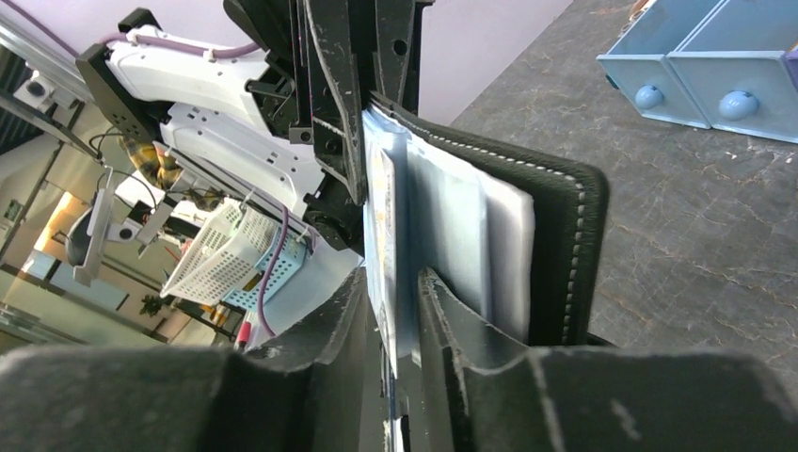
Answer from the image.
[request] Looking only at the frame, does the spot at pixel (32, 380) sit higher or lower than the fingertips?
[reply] Lower
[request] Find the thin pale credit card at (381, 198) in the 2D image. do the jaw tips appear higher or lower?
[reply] Lower
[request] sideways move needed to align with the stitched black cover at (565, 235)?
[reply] Right by 1.5 in
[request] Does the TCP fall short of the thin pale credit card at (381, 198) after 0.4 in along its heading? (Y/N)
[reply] Y
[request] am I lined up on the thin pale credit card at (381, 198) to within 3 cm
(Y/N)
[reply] Y
